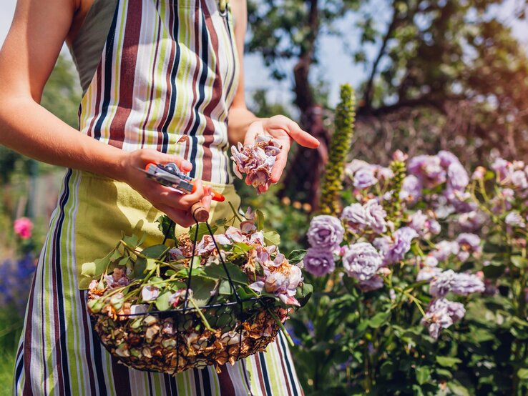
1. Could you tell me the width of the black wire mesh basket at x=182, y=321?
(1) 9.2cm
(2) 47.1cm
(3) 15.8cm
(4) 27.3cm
4
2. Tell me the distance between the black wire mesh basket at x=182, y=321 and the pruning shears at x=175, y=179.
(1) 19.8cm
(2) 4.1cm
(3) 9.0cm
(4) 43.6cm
1
